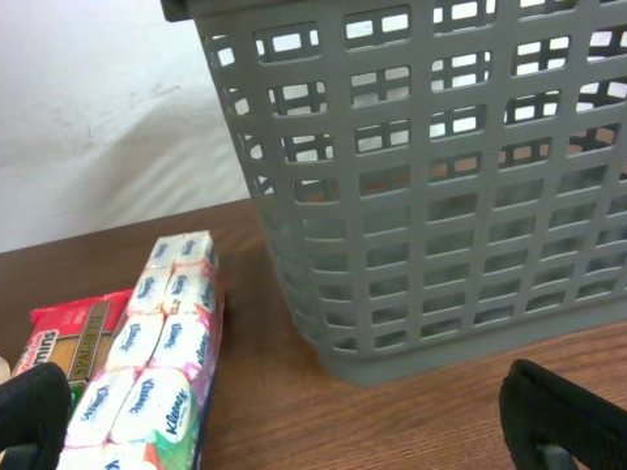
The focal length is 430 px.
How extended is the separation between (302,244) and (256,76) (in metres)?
0.093

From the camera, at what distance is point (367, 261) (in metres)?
0.239

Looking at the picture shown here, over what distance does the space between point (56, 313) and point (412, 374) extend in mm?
311

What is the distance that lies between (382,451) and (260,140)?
20.0 centimetres

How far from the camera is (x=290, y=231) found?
0.749 feet

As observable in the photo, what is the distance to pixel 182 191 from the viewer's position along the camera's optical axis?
603 mm

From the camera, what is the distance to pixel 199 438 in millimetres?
254

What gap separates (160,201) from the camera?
0.602 meters

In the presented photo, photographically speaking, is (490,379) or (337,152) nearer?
(337,152)

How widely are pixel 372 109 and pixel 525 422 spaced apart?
0.432ft

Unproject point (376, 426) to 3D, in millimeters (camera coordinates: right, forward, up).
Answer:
(41, 275, -124)

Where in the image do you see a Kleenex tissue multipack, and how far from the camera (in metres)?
(156,366), 0.252 metres

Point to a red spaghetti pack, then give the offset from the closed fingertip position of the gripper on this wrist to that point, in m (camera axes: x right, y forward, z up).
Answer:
[77,342], offset (-0.188, 0.242, -0.054)

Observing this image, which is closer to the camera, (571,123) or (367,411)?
(571,123)

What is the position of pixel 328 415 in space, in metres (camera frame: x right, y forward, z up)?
(0.010, 0.287, -0.123)

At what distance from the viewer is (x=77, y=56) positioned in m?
0.495

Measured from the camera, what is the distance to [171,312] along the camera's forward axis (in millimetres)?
295

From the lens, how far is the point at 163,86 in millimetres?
533
